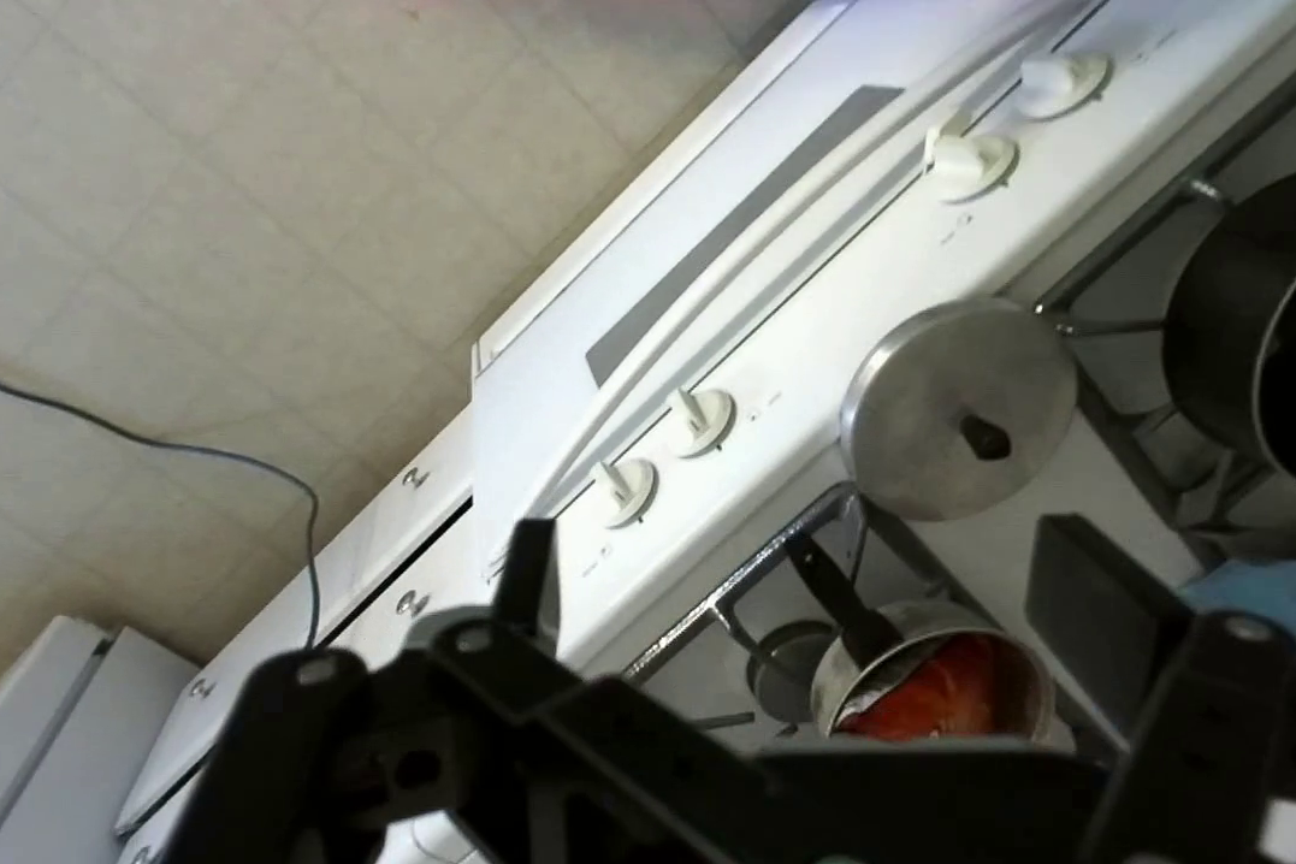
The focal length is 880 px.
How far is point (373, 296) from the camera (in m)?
1.404
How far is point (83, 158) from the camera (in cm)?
125.2
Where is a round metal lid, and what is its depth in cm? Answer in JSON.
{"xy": [942, 379], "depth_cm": 53.4}
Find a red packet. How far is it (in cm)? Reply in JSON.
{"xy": [929, 696], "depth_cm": 56.8}
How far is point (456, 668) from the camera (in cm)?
10.9
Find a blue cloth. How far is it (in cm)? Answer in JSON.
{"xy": [1292, 596], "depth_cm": 63.8}
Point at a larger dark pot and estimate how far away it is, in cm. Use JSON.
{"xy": [1218, 325], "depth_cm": 50.5}
